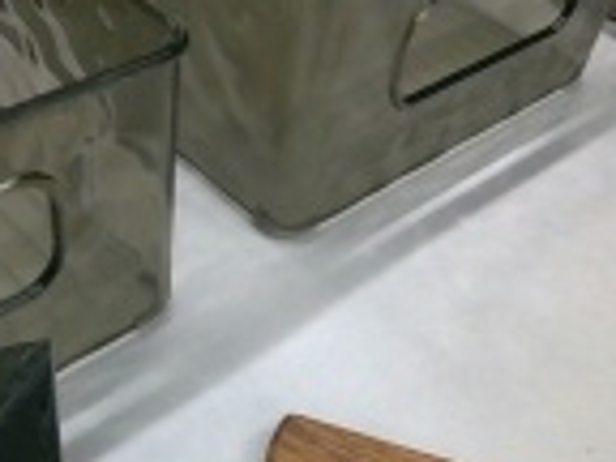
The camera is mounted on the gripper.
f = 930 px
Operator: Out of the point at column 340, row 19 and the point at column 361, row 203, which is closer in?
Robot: the point at column 340, row 19
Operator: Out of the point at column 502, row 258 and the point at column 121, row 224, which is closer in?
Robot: the point at column 121, row 224
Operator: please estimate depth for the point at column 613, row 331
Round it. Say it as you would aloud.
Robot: twenty-five centimetres
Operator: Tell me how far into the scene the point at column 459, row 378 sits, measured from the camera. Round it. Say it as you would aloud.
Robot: twenty-three centimetres
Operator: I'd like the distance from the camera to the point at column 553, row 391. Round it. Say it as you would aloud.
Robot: twenty-three centimetres
